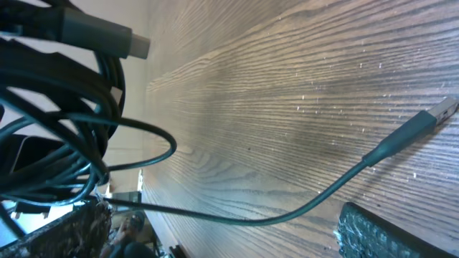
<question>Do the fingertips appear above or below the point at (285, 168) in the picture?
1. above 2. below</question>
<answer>2.</answer>
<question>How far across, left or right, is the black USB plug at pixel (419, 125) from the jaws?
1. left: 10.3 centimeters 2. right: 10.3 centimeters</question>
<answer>2.</answer>
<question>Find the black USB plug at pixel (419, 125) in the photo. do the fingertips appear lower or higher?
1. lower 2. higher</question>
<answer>1.</answer>
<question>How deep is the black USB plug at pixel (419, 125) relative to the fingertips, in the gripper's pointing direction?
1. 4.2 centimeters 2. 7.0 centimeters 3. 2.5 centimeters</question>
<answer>1.</answer>
